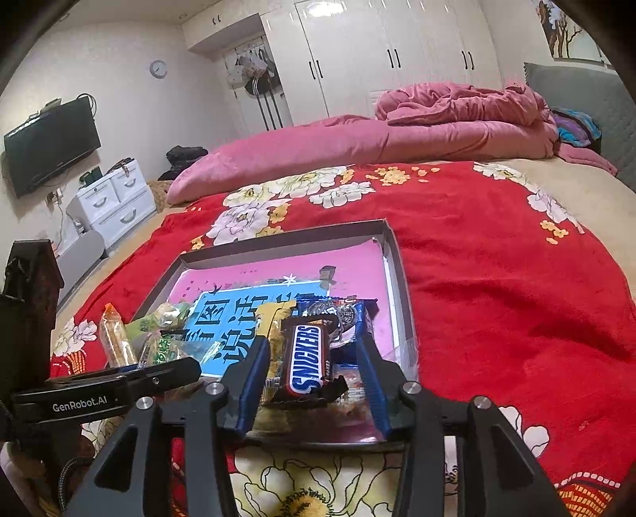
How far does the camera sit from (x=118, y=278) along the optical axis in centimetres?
40.2

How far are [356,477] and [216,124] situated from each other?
336.2 cm

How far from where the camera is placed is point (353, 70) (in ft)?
5.734

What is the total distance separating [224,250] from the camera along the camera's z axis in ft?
1.061

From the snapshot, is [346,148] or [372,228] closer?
[372,228]

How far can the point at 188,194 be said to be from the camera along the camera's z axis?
728 millimetres

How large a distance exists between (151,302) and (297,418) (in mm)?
266

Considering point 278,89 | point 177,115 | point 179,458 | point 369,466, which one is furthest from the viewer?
point 278,89

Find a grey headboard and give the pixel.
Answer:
(576, 96)

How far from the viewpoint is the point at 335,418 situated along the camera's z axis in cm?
12.3

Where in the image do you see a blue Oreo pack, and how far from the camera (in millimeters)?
(342,314), 182 millimeters

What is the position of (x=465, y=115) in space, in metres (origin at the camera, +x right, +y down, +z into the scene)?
(0.448, -0.487, 0.501)

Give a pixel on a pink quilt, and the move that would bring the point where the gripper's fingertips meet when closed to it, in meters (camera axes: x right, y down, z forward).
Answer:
(437,119), offset (0.333, -0.469, 0.370)

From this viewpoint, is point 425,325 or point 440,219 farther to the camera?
point 440,219

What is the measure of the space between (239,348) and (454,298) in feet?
0.644

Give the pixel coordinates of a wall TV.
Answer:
(52,143)

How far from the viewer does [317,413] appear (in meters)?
0.122

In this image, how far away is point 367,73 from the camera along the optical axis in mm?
1739

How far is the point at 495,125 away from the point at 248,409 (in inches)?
33.32

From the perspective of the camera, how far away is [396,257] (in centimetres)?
22.2

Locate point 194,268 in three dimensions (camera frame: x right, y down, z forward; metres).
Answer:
(-0.181, -0.015, 0.335)
